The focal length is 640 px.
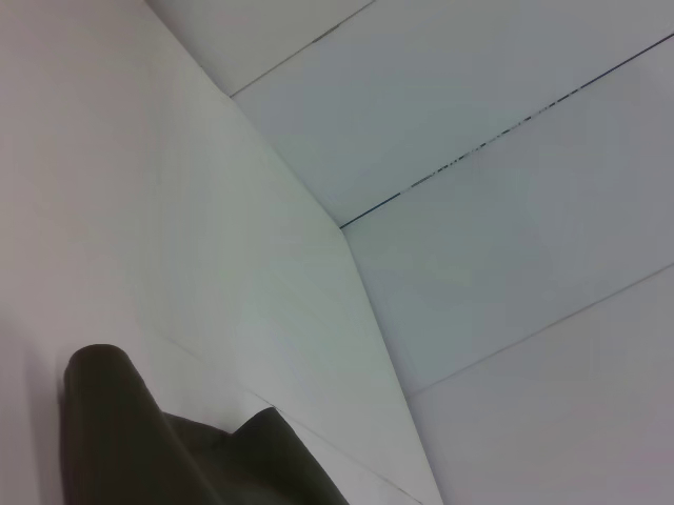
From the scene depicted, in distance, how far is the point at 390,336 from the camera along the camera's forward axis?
1.087 meters

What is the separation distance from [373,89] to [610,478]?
647 mm

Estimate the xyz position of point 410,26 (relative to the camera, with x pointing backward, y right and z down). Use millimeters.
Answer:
(-954, 118, -341)

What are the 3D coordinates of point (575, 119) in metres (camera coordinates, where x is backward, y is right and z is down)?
(-1.087, 0.412, -0.231)

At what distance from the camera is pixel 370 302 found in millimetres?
1142

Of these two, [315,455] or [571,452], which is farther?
[571,452]

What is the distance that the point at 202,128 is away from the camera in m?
0.778

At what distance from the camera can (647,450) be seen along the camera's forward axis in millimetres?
799

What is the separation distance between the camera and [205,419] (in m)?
0.441

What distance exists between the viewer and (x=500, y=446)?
899mm

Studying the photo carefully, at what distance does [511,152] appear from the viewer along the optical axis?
1129 millimetres

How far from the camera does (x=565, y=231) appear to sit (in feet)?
3.287

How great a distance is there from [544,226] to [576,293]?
129 mm

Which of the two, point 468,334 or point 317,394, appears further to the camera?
point 468,334

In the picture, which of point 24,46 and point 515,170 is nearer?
point 24,46

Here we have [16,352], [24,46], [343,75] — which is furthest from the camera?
[343,75]

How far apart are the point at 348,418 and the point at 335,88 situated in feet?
1.745

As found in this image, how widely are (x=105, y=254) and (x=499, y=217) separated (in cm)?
77.9

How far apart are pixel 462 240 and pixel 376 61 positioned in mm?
332

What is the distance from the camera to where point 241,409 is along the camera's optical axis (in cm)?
49.4

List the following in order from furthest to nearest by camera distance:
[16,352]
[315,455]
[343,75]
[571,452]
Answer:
[343,75], [571,452], [315,455], [16,352]

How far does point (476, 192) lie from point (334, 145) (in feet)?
0.866

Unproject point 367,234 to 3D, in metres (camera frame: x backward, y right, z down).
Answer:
(-1.220, 0.071, -0.043)
